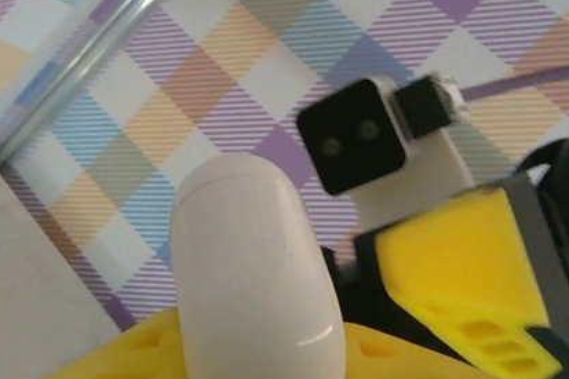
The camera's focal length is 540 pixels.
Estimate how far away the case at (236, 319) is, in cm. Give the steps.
True size ≈ 2.0 cm
Opposite edges: (180, 327), (338, 307)
Size in the image = √((338 - 180)² + (327 - 307)²) = 159 px
Depth = focal length × true size / size in the image = 540 × 2.0 / 159 = 6.8 cm
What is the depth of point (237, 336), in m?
0.06
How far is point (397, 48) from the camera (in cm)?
74.4
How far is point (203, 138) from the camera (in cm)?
80.3
